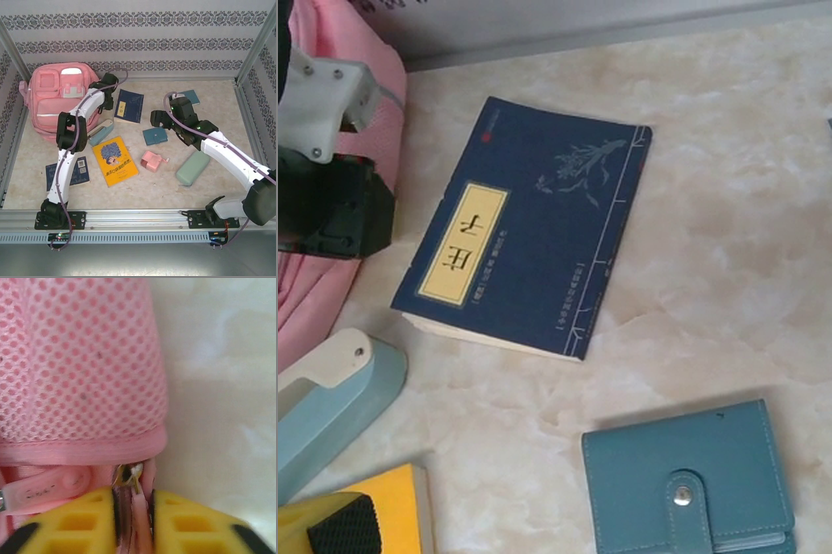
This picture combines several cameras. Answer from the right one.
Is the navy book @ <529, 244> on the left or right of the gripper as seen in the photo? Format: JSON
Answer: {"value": "left"}
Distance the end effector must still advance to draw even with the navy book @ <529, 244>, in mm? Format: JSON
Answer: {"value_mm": 277}
